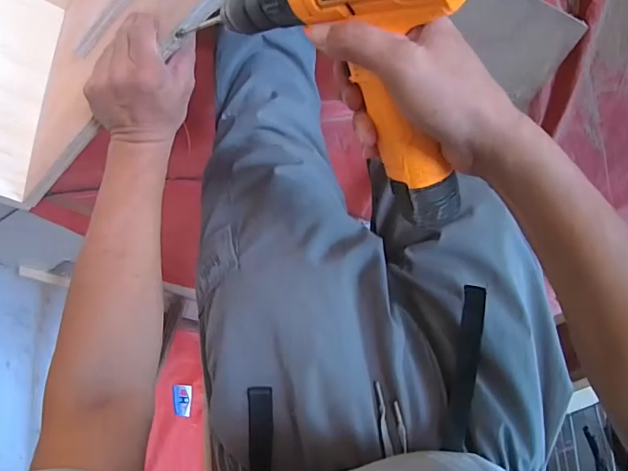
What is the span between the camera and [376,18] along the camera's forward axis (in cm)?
28.6

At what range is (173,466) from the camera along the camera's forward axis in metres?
1.897

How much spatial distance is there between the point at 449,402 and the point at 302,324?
17.4 cm

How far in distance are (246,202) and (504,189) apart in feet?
1.131

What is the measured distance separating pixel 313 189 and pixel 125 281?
0.264 metres

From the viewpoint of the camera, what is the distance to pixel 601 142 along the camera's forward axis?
1.509 metres

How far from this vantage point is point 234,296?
1.710 ft

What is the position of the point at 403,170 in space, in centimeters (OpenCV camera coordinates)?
(6.1, -4.3, 32.5)

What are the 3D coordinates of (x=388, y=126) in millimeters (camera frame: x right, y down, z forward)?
(52, -72, 319)

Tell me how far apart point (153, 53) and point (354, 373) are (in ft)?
1.194

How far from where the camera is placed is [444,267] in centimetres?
52.3

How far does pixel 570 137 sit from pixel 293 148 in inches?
47.13

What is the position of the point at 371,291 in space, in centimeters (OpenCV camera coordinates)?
(6.2, 5.8, 51.2)

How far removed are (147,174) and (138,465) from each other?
0.263 meters

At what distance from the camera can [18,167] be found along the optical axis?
22.89 inches

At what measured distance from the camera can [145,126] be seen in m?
0.433

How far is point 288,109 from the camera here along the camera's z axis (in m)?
0.681

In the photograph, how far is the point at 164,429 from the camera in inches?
75.79
